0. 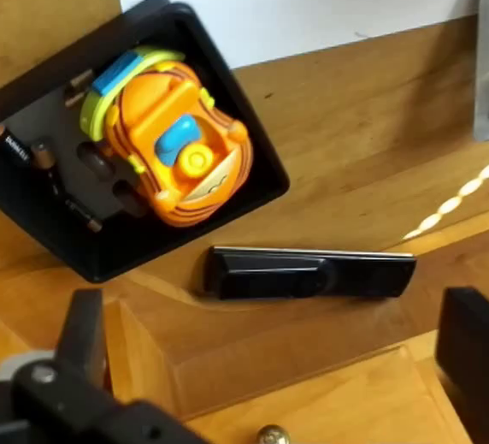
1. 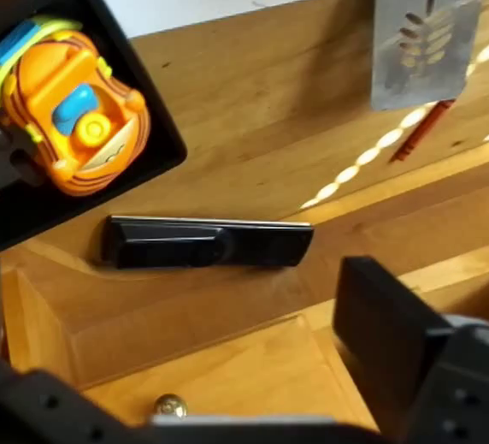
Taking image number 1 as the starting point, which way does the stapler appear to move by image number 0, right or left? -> right
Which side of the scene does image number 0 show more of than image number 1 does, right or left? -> left
